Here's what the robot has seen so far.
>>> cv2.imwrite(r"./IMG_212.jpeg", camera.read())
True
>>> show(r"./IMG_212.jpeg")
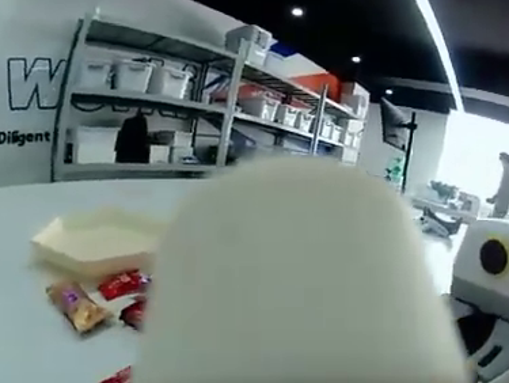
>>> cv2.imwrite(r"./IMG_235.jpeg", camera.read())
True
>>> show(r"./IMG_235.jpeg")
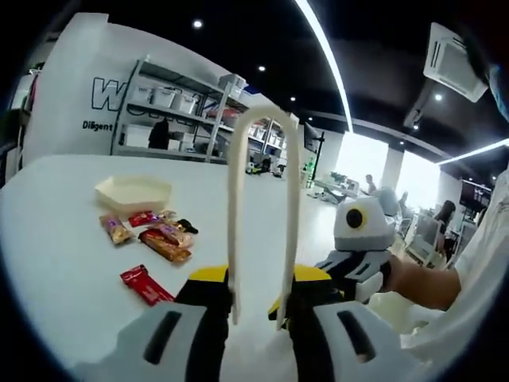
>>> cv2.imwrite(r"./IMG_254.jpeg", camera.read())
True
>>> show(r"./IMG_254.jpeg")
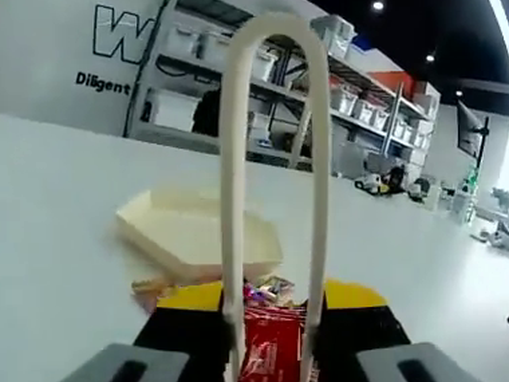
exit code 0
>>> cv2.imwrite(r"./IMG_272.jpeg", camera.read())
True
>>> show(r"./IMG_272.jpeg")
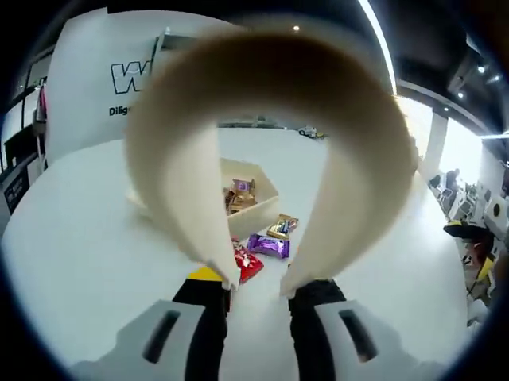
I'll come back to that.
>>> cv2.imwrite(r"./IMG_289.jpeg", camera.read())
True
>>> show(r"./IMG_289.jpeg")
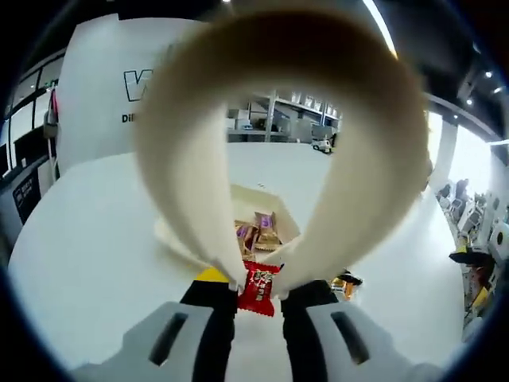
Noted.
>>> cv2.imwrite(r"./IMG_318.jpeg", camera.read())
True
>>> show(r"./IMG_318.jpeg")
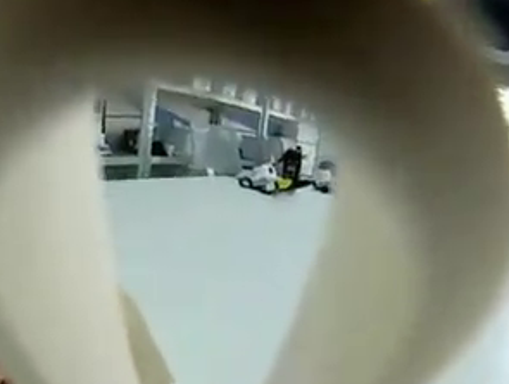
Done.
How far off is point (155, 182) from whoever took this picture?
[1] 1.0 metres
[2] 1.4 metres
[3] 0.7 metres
[1]
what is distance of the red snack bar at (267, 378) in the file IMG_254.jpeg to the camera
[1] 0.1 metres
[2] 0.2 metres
[1]
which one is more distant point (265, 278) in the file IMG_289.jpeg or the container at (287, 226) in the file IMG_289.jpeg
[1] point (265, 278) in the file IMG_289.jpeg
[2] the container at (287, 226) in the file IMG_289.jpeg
[2]
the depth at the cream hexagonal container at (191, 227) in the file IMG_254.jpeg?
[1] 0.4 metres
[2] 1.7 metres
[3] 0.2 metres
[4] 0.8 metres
[1]
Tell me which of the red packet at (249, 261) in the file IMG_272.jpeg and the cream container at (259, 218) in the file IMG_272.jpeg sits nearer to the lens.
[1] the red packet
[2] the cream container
[1]
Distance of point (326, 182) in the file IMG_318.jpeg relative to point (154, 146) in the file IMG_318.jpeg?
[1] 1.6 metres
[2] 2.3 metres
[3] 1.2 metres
[1]
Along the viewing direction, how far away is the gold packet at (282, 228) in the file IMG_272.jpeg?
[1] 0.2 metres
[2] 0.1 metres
[1]
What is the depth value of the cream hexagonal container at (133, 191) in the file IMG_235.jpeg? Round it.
0.4 metres.
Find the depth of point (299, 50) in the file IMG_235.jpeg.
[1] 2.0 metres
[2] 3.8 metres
[1]
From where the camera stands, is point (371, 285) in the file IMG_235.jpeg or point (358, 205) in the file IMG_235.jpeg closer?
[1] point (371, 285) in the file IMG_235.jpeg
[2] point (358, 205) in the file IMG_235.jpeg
[1]
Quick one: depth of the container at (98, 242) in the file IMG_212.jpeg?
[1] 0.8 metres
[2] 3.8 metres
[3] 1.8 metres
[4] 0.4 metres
[4]
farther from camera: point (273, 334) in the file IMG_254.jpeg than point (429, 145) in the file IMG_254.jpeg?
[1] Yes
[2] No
[2]
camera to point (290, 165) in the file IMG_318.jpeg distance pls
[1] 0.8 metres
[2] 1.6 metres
[2]
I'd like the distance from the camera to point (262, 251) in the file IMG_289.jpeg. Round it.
0.2 metres.
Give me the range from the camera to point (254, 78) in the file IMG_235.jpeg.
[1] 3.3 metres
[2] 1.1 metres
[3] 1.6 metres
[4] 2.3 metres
[1]
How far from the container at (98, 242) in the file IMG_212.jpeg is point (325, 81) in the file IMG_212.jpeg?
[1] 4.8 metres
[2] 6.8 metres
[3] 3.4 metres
[1]
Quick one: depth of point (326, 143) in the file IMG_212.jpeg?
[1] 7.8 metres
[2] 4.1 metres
[2]
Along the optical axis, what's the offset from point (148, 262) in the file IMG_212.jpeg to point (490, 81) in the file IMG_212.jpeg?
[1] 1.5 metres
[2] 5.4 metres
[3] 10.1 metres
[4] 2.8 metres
[4]
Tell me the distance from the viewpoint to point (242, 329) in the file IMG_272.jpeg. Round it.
0.1 metres.
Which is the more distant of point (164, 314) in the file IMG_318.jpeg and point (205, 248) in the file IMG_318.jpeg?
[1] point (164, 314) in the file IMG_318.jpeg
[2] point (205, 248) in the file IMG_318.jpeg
[2]
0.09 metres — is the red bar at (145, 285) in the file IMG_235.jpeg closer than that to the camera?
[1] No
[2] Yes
[1]
